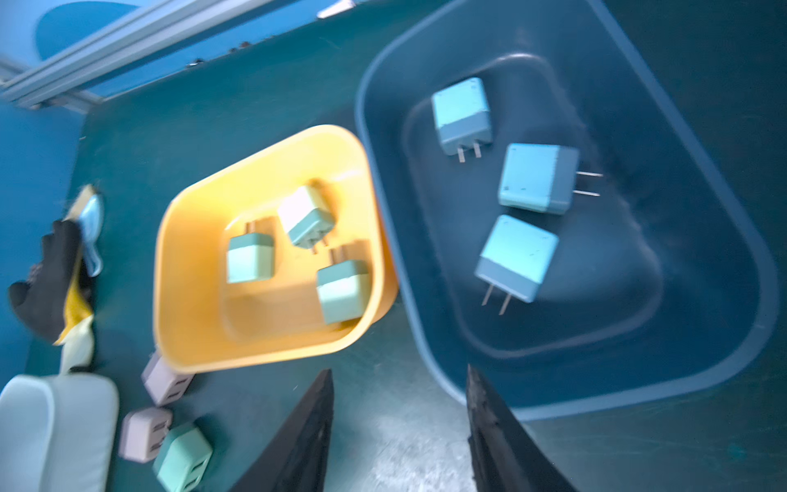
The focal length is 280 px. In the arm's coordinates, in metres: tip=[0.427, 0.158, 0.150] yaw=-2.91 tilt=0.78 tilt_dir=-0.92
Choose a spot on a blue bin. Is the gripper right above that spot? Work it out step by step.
Blue bin: pixel (649, 318)
Spot straight below the gripper: (460, 348)
Offset right in the image ≈ 0.116 m
Offset up in the image ≈ 0.020 m
Image right, in the arm's axes = (cos(yaw), sin(yaw)) = (cos(-2.91), sin(-2.91)) = (-0.973, -0.230)
Image up, in the arm's axes = (-sin(yaw), cos(yaw)) = (0.230, -0.973)
Move = offset right × image right + offset up × image up = 0.116 × (-0.973, -0.230) + 0.020 × (0.230, -0.973) = (-0.108, -0.046) m
Target = tip + move = (0.427, 0.158) + (-0.108, -0.046) = (0.319, 0.112) m
Distance to move = √((-0.108)² + (-0.046)²) = 0.117 m
Lined up (within 0.02 m)? 0.117 ≥ 0.02, so no
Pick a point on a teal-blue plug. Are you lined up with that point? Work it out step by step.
Teal-blue plug: pixel (539, 168)
Spot straight below the gripper: (460, 348)
Offset right in the image ≈ 0.061 m
Offset up in the image ≈ 0.114 m
Image right, in the arm's axes = (cos(yaw), sin(yaw)) = (cos(-2.91), sin(-2.91)) = (-0.973, -0.230)
Image up, in the arm's axes = (-sin(yaw), cos(yaw)) = (0.230, -0.973)
Move = offset right × image right + offset up × image up = 0.061 × (-0.973, -0.230) + 0.114 × (0.230, -0.973) = (-0.033, -0.125) m
Target = tip + move = (0.427, 0.158) + (-0.033, -0.125) = (0.394, 0.033) m
Distance to move = √((-0.033)² + (-0.125)²) = 0.129 m
Lined up (within 0.02 m)? 0.129 ≥ 0.02, so no
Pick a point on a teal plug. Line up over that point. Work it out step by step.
Teal plug: pixel (187, 452)
Spot straight below the gripper: (460, 348)
Offset right in the image ≈ -0.282 m
Offset up in the image ≈ -0.110 m
Image right, in the arm's axes = (cos(yaw), sin(yaw)) = (cos(-2.91), sin(-2.91)) = (-0.973, -0.230)
Image up, in the arm's axes = (-sin(yaw), cos(yaw)) = (0.230, -0.973)
Move = offset right × image right + offset up × image up = -0.282 × (-0.973, -0.230) + (-0.110) × (0.230, -0.973) = (0.249, 0.172) m
Target = tip + move = (0.427, 0.158) + (0.249, 0.172) = (0.676, 0.330) m
Distance to move = √(0.249² + 0.172²) = 0.303 m
Lined up already (within 0.02 m)? 0.303 ≥ 0.02, so no
